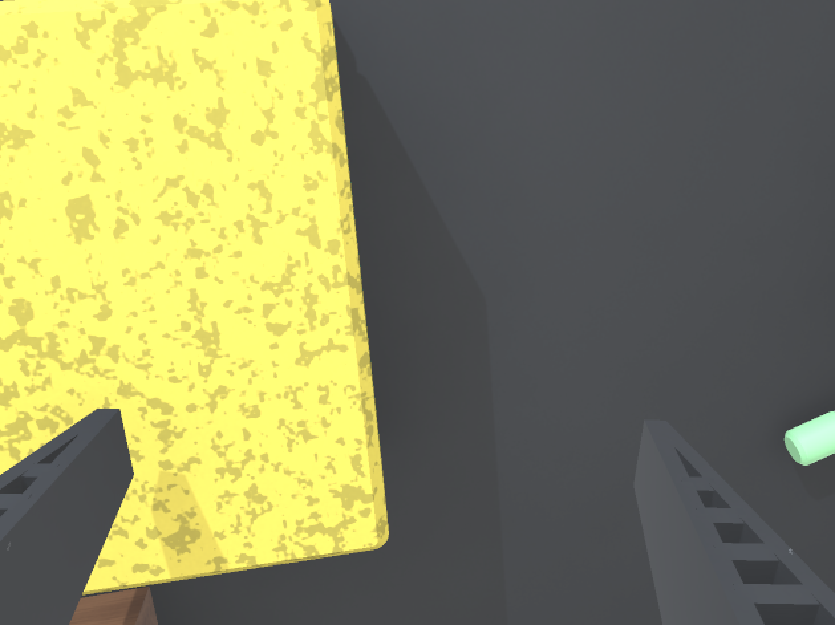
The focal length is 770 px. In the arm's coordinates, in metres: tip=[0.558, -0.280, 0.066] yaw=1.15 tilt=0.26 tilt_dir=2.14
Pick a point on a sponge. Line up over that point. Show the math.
Sponge: pixel (185, 271)
Spot straight below the gripper: (372, 340)
Offset right in the image ≈ -0.029 m
Offset up in the image ≈ 0.024 m
Image right, in the arm's axes = (cos(yaw), sin(yaw)) = (cos(1.15), sin(1.15)) = (0.408, 0.913)
Image up, in the arm's axes = (-sin(yaw), cos(yaw)) = (-0.913, 0.408)
Move = offset right · image right + offset up · image up = -0.029 · (0.408, 0.913) + 0.024 · (-0.913, 0.408) = (-0.034, -0.017) m
Goal = tip + move = (0.558, -0.280) + (-0.034, -0.017) = (0.524, -0.297) m
Distance to move = √((-0.034)² + (-0.017)²) = 0.038 m
Lined up to begin with (within 0.02 m)? 0.038 ≥ 0.02, so no
